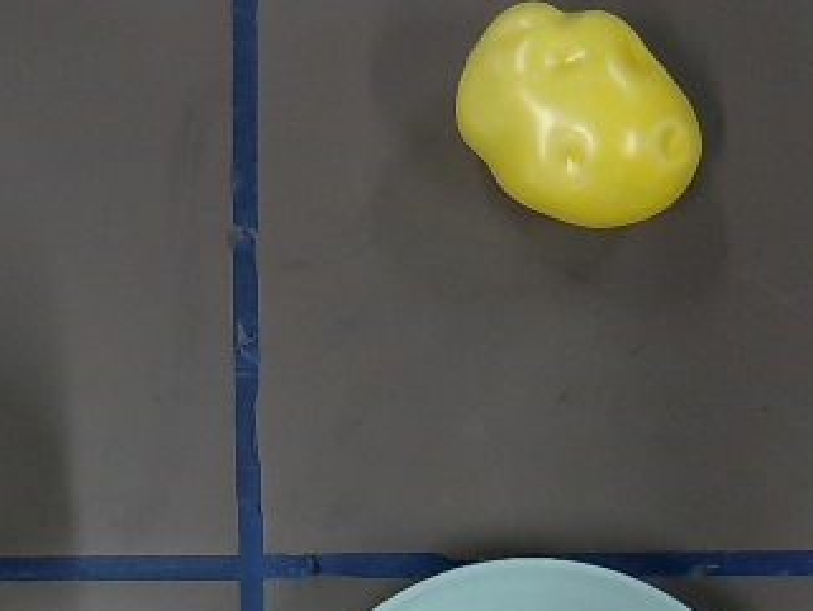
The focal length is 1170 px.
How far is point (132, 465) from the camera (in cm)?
47.5
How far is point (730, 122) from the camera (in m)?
0.461
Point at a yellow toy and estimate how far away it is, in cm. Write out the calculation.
Pixel: (581, 115)
Edge pixels: (493, 18), (654, 217)
Size in the image = √((654 − 493)² + (217 − 18)²) = 256 px
True size ≈ 9.4 cm
Depth = focal length × true size ÷ size in the image = 1170 × 9.4 ÷ 256 = 43.0 cm
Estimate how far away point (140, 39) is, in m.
0.469
